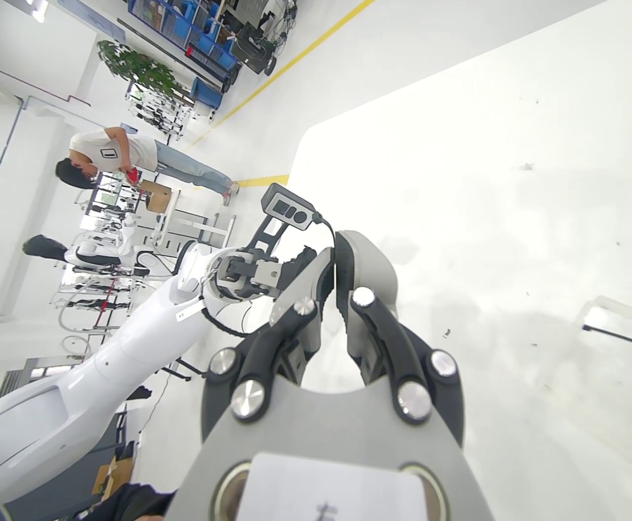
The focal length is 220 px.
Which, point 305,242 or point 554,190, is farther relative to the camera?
point 305,242

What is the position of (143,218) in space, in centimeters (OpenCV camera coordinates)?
(-213.5, -27.7, 245.6)

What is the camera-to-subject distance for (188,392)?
7.761 feet

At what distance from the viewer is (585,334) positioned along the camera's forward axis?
0.188m

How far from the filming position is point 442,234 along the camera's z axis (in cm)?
29.2

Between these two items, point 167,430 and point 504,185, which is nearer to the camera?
point 504,185

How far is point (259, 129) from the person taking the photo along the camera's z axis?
2839mm

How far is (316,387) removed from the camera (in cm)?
37.2

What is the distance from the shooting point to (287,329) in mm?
79

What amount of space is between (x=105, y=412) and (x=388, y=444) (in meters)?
0.486

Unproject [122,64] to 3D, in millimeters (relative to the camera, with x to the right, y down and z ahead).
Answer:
(-3654, -3079, 3762)

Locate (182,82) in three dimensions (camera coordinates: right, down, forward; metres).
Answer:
(-2.945, -3.128, 4.261)

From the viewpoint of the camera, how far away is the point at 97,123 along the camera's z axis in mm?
4496

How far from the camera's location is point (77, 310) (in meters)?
4.092

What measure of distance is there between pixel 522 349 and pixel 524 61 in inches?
13.46

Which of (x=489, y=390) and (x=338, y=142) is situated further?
(x=338, y=142)

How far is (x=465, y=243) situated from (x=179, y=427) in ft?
10.835

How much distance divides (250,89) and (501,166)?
4252 mm

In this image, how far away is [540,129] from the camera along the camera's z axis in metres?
0.247

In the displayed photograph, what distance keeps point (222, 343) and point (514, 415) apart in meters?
2.463

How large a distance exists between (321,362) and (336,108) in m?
1.895

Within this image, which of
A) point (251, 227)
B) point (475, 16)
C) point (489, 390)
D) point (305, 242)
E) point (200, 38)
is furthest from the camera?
point (200, 38)

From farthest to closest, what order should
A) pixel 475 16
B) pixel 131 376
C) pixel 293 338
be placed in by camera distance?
pixel 475 16 → pixel 131 376 → pixel 293 338
